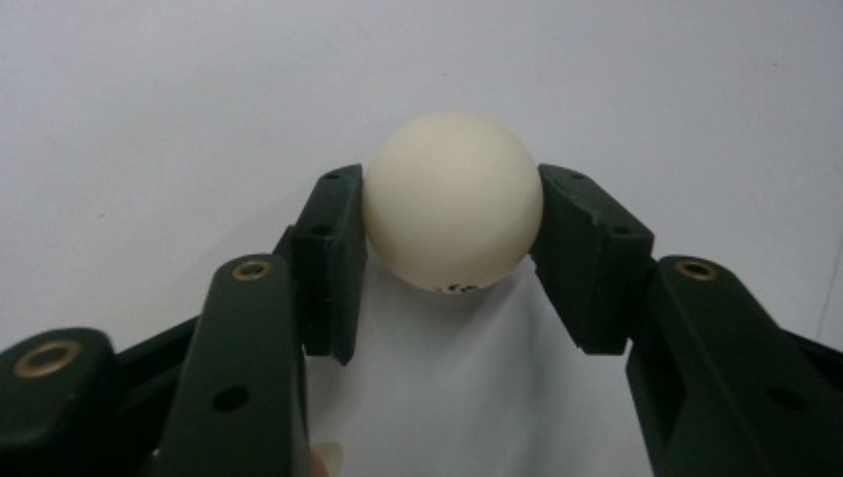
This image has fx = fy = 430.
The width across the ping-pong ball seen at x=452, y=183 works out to 1.4 in.
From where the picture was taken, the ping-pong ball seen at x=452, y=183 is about 2.9 in away.
